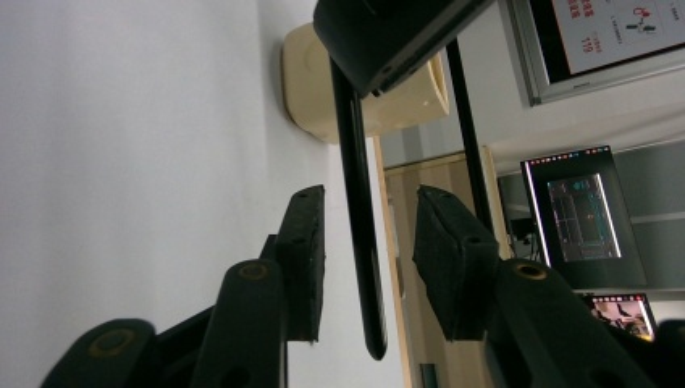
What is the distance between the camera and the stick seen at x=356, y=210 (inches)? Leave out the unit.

4.1

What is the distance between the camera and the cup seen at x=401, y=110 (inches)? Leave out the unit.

9.8

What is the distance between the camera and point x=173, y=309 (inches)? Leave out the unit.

6.0

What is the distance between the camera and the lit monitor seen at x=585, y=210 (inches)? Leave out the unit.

60.7

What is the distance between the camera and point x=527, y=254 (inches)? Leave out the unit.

74.1

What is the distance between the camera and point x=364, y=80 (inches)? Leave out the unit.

3.3

